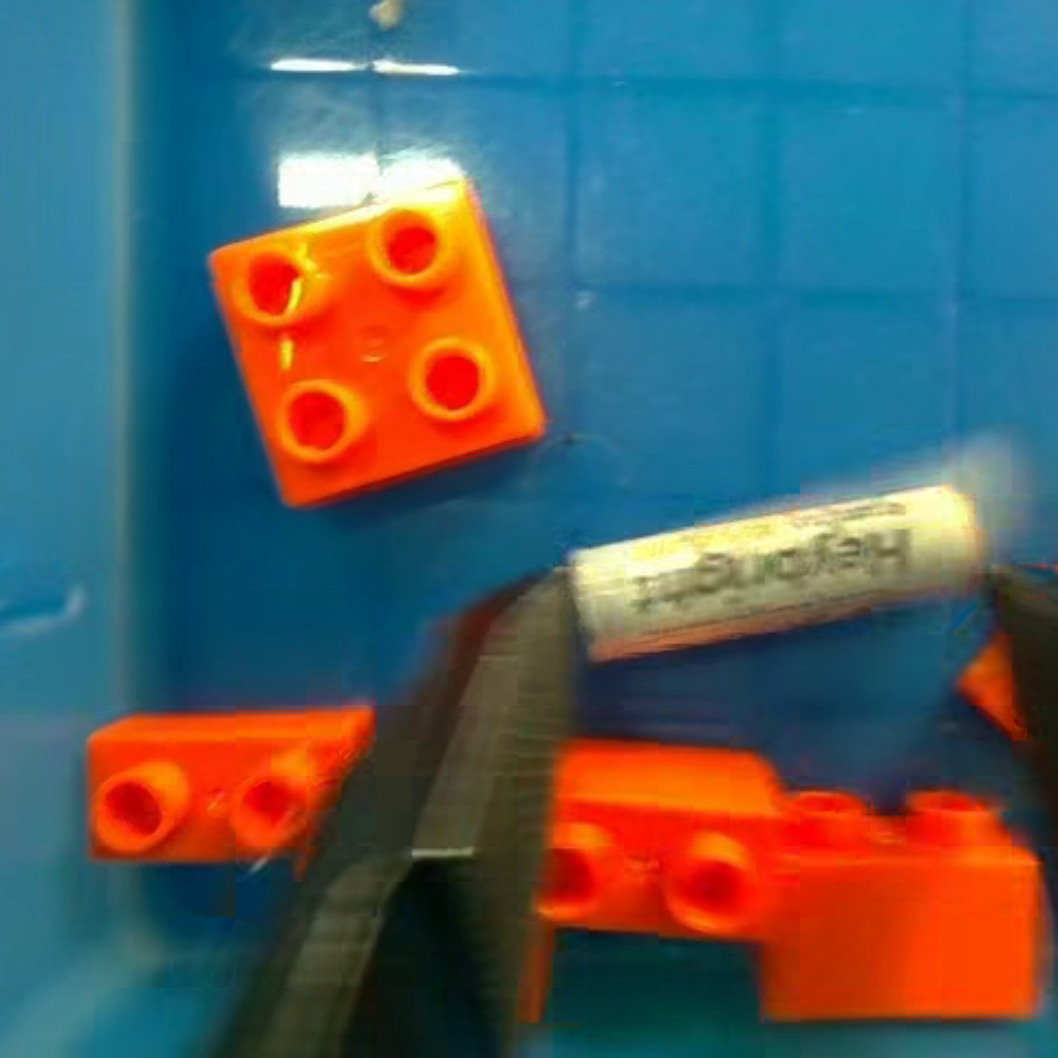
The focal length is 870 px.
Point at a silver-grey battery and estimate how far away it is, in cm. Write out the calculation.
Position in the image: (695, 585)
Endpoints: (770, 515), (790, 626)
Span in the image = √((790 − 770)² + (626 − 515)²) = 113 px
Actual span ≈ 1.4 cm
Distance from the camera = focal length × actual span ÷ span in the image = 870 × 1.4 ÷ 113 = 10.8 cm
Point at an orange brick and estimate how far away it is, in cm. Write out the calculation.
Position in the image: (373, 329)
Endpoints: (245, 383), (509, 304)
Span in the image = √((509 − 245)² + (383 − 304)²) = 276 px
Actual span ≈ 3.3 cm
Distance from the camera = focal length × actual span ÷ span in the image = 870 × 3.3 ÷ 276 = 10.4 cm
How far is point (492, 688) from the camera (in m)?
0.073
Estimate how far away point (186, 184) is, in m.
0.113
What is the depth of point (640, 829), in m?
0.099
